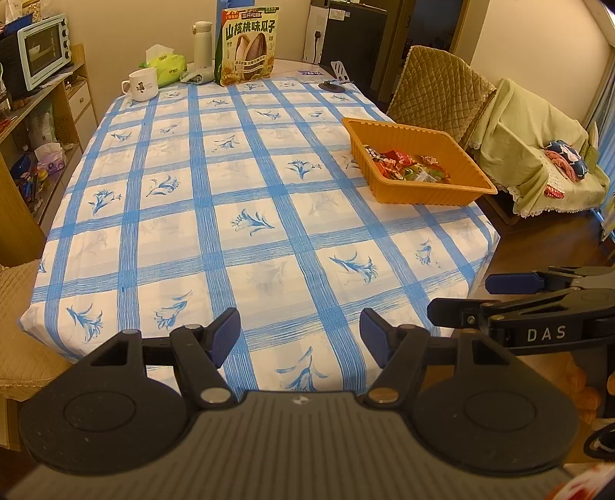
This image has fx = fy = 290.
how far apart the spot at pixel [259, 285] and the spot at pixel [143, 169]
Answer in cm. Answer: 32.5
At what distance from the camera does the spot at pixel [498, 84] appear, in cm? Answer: 154.0
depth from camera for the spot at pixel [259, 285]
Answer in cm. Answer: 33.9
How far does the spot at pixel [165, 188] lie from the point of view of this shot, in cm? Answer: 43.0
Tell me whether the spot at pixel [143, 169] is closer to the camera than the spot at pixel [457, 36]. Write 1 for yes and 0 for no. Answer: 1
